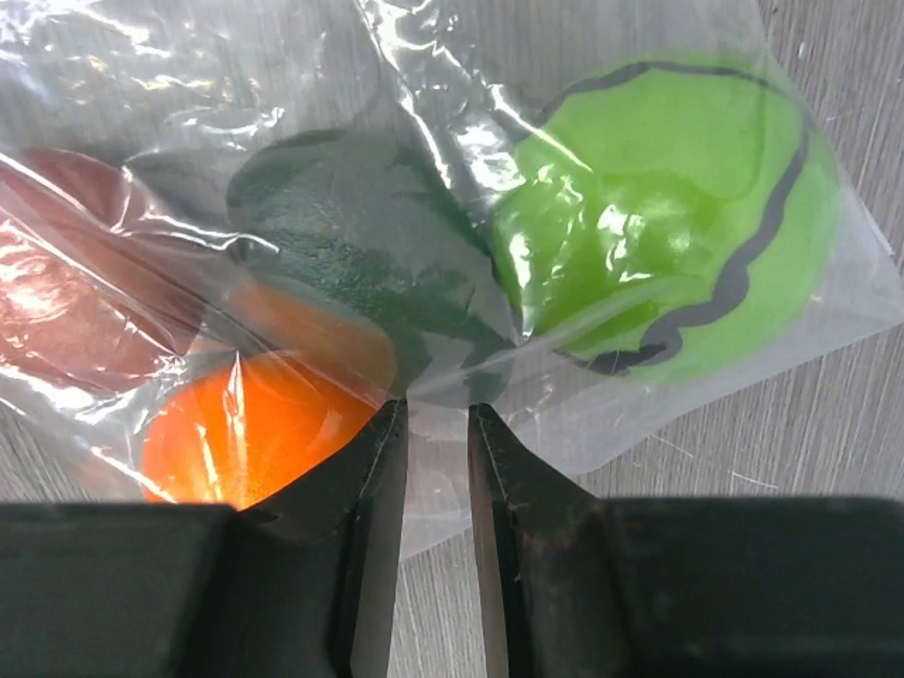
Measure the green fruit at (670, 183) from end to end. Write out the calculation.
Physical size ≈ 11.2 cm
Endpoints: (645, 378), (688, 55)
Apparent size = √((688 - 645)² + (378 - 55)²) = 326 px
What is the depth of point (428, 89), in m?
0.165
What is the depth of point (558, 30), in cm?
16.5
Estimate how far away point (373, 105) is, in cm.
16.7
